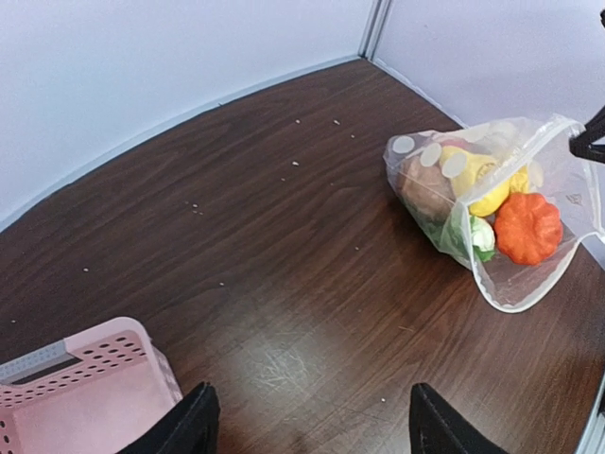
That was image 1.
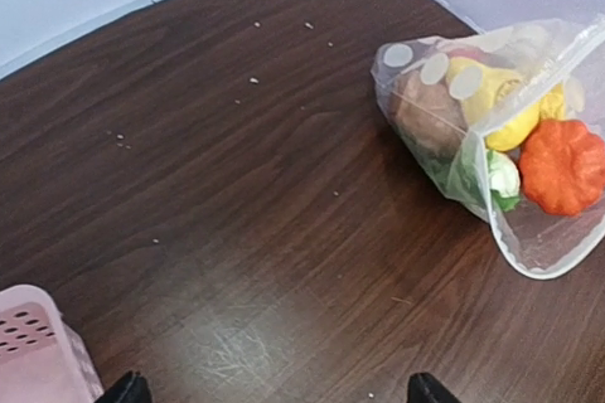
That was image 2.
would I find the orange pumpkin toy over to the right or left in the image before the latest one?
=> right
